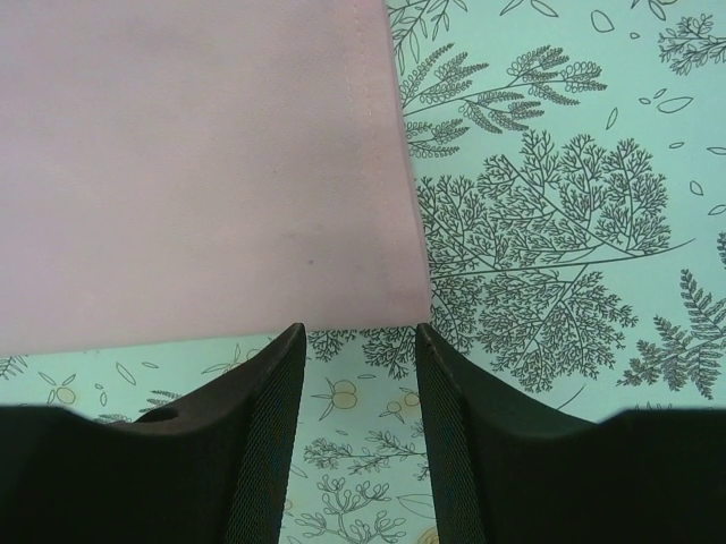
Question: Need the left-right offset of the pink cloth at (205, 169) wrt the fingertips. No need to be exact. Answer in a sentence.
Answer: I need to move sideways to line up with the pink cloth at (205, 169), and the move is 6 centimeters left.

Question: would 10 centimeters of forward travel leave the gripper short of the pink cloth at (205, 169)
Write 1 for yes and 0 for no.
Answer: 0

